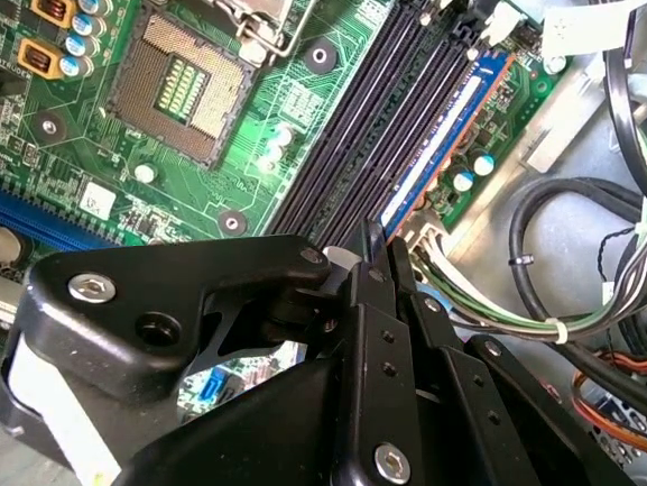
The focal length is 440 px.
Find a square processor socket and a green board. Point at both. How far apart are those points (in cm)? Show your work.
Square processor socket: at (181, 89), depth ≈ 16.2 cm
Green board: at (95, 152), depth ≈ 17.2 cm
Difference in the image plane ≈ 4.3 cm
Depth difference = 17.2 - 16.2 = 1.0 cm
Straight-line distance = √(difference in the image plane² + depth difference²) = √(4.3² + 1.0²) = 4.4 cm
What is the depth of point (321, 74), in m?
0.161
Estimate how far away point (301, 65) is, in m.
0.160
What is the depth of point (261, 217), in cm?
18.5
